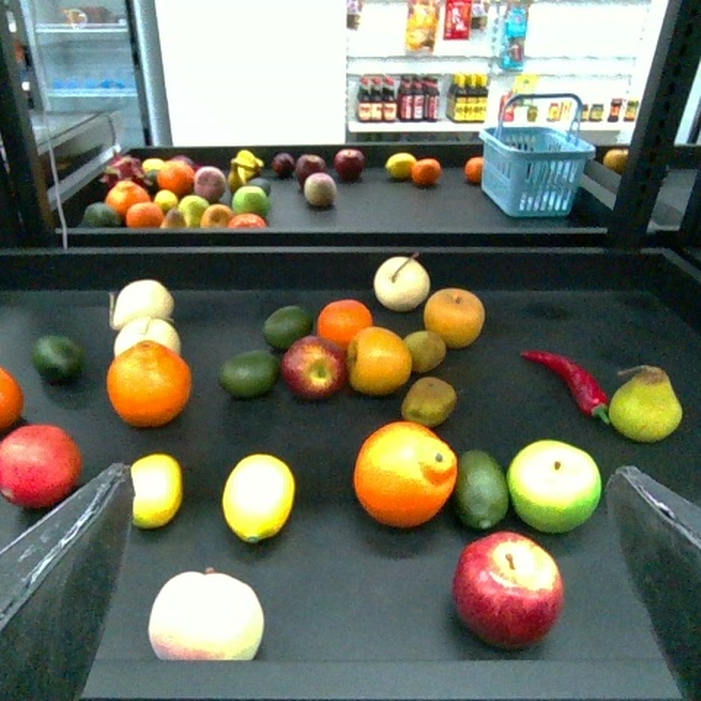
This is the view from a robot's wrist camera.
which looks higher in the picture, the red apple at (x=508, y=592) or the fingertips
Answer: The fingertips.
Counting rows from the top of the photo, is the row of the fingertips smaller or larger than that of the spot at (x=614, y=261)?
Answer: Larger.
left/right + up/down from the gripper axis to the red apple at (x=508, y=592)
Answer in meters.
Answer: right: 0.134; down: 0.298
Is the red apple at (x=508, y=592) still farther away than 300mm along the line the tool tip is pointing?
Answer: No.
